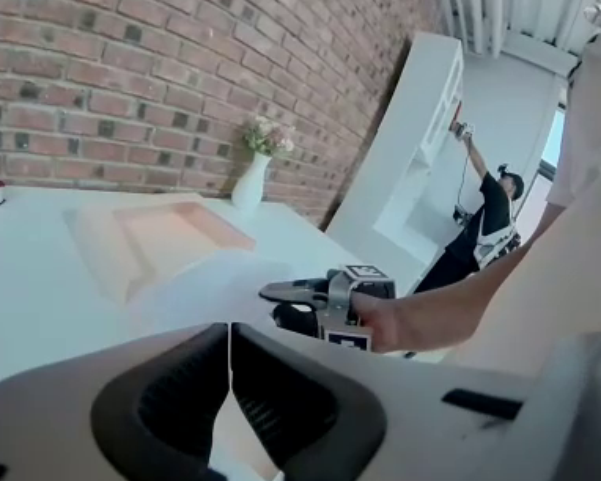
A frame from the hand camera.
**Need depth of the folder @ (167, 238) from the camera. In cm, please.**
Estimated at 47.6 cm.

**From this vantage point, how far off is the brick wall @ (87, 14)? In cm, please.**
Close to 22.9 cm.

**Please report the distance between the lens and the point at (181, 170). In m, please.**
The depth is 0.664 m.

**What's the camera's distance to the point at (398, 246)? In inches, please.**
Estimated at 56.1 in.

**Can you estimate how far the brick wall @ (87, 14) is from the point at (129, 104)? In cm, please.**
The distance is about 24.2 cm.

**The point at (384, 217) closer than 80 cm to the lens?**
No

